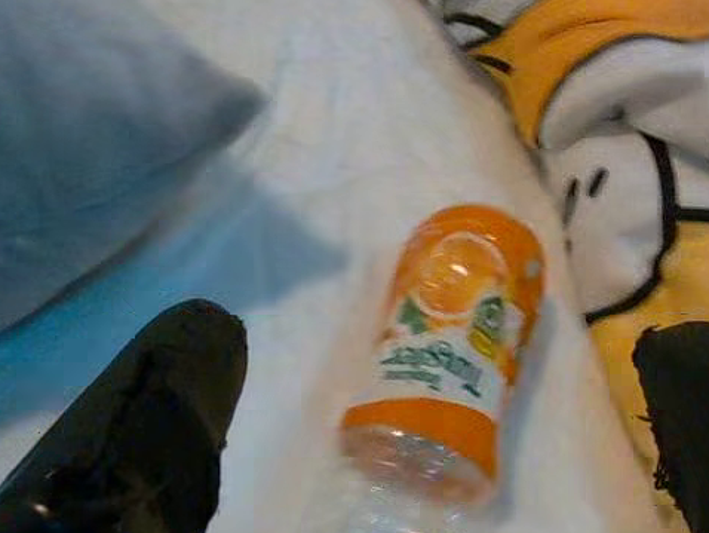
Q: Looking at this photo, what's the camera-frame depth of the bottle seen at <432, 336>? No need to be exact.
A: Approx. 8 in.
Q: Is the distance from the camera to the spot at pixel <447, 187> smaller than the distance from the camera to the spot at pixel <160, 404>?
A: No.
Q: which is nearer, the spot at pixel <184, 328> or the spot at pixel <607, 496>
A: The spot at pixel <184, 328>.
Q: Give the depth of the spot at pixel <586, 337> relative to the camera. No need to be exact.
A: Approx. 9 in.
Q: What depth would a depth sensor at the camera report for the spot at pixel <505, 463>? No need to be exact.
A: Approx. 8 in.
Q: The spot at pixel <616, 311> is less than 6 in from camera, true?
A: No.
